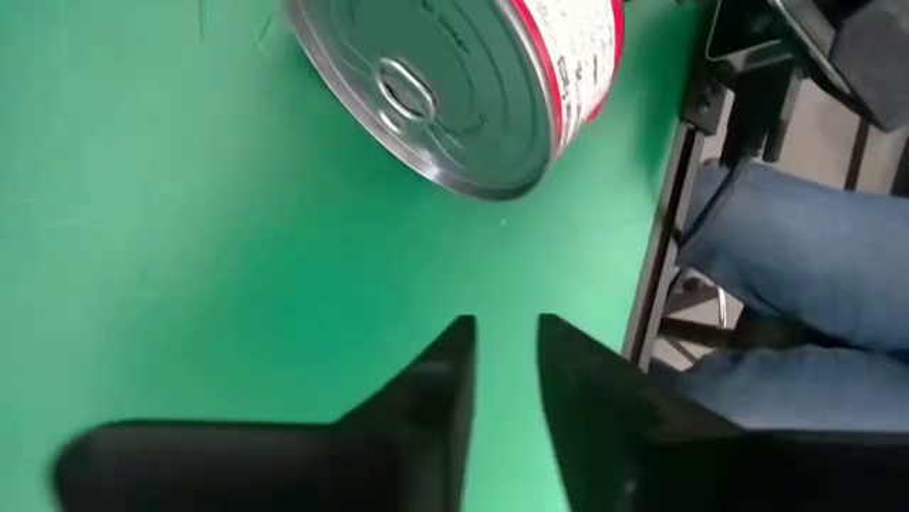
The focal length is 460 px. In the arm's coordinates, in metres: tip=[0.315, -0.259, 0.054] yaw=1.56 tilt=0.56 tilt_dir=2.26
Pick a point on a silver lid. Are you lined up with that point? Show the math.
Silver lid: at (459, 77)
Spot straight below the gripper: (420, 316)
Error right in the picture ≈ -0.014 m (measured in the arm's xy plane; from this camera angle, the point appears right of the landing spot)
Error up in the picture ≈ 0.058 m
Picture right, in the arm's axes = (cos(yaw), sin(yaw)) = (cos(1.56), sin(1.56)) = (0.011, 1.000)
Picture up, in the arm's axes = (-sin(yaw), cos(yaw)) = (-1.000, 0.011)
Move = error right · picture right + error up · picture up = -0.014 · (0.011, 1.000) + 0.058 · (-1.000, 0.011) = (-0.058, -0.013) m
New position = tip + move = (0.315, -0.259) + (-0.058, -0.013) = (0.257, -0.272) m
Distance to move = √((-0.058)² + (-0.013)²) = 0.059 m
Lined up (within 0.02 m)? 0.059 ≥ 0.02, so no
